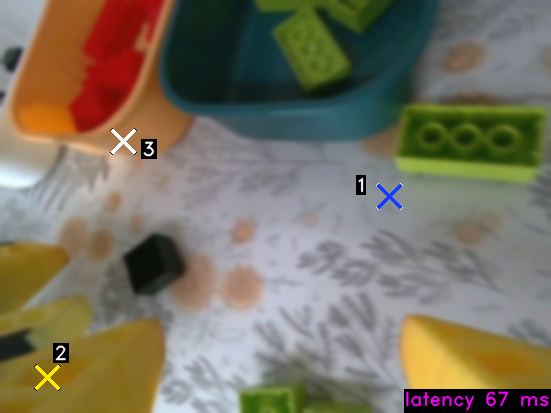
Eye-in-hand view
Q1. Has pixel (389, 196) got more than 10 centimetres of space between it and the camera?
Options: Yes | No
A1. Yes

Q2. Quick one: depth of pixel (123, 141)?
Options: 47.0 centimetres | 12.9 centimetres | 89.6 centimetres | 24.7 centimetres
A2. 24.7 centimetres

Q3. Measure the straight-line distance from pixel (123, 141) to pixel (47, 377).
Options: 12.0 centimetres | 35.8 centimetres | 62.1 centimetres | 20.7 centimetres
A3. 20.7 centimetres

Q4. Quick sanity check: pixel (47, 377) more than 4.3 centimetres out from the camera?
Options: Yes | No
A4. Yes

